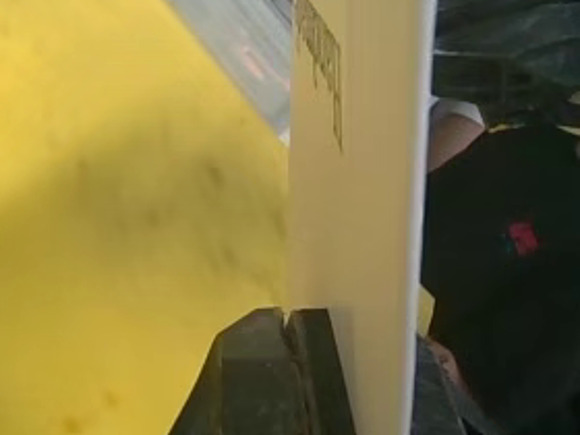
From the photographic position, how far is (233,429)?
0.066 m

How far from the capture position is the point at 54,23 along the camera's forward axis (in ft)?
1.070

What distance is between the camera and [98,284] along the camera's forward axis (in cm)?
24.6

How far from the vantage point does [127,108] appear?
33.3 centimetres

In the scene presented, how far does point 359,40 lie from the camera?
7.0 cm

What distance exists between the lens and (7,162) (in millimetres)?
247

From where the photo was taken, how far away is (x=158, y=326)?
25.9cm

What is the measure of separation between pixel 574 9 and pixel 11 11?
209 millimetres

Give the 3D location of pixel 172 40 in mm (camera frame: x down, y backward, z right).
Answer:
(-89, -421, -60)

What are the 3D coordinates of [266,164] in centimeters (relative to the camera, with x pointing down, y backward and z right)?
(-2.6, -42.9, -1.3)

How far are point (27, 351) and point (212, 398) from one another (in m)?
0.147

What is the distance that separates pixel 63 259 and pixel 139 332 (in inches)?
1.28

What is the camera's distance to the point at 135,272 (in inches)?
10.52

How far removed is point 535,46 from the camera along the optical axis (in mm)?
173

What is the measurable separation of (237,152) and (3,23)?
0.140 meters

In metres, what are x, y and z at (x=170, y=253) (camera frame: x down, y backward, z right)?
(0.013, -0.292, -0.043)
